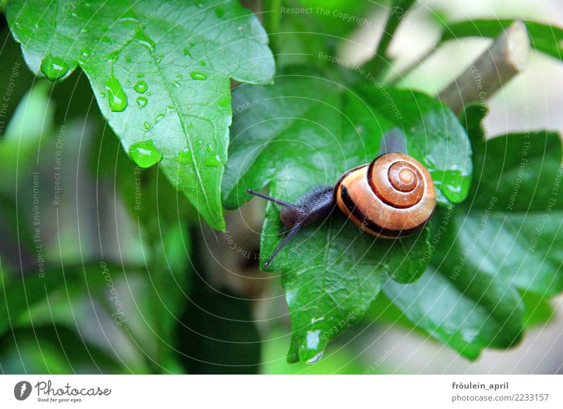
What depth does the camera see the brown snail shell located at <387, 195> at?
6.3 inches
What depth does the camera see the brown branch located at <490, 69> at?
6.7 inches
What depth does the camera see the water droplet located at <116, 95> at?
5.3 inches
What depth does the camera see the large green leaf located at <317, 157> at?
6.0 inches
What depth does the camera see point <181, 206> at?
6.7 inches
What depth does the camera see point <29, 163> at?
6.8 inches
